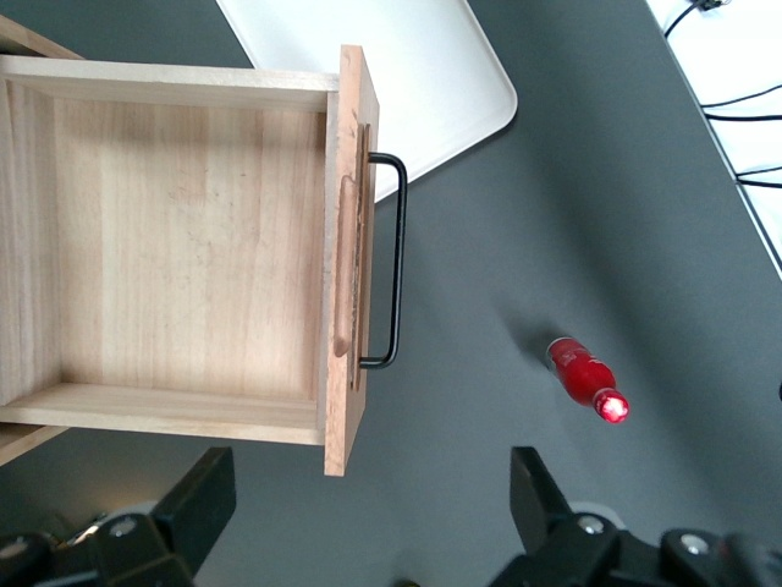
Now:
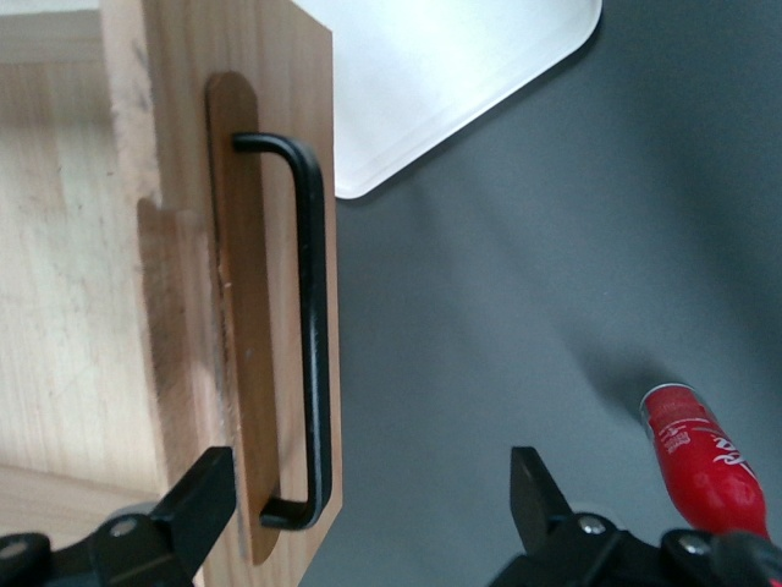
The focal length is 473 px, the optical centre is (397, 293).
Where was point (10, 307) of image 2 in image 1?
[145, 263]
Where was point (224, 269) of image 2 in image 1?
[361, 216]
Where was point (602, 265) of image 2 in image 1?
[520, 261]
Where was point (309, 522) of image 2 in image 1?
[388, 363]
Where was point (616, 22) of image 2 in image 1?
[524, 114]
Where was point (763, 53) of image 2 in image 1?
[601, 139]
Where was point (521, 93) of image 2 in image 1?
[469, 150]
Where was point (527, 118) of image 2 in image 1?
[472, 165]
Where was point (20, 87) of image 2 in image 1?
[187, 120]
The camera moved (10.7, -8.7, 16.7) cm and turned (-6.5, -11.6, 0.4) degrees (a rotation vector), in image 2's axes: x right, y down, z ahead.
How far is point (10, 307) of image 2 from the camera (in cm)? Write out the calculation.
Match in image 1: (145, 263)
Lens distortion: small
Corrected for the turn = (145, 263) rotated by (6.5, 11.6, -0.4) degrees = (255, 214)
Parallax in x = 255 − 10 = 245 px
Pixels from centre = 255 − 397 = -142 px
Depth = (focal length × move right − pixels from centre × move ahead) ÷ parallax = (473 × 10.7 − (-142) × 16.7) ÷ 245 = (5061.1 − (-2371.4)) ÷ 245 = 7432.5 ÷ 245 = 30.3 cm
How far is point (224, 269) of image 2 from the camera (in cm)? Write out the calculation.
Match in image 1: (361, 216)
Lens distortion: small
Corrected for the turn = (361, 216) rotated by (6.5, 11.6, -0.4) degrees = (457, 159)
Parallax in x = 457 − 224 = 233 px
Pixels from centre = 457 − 397 = 60 px
Depth = (focal length × move right − pixels from centre × move ahead) ÷ parallax = (473 × 10.7 − 60 × 16.7) ÷ 233 = (5061.1 − 1002) ÷ 233 = 4059.1 ÷ 233 = 17.4 cm
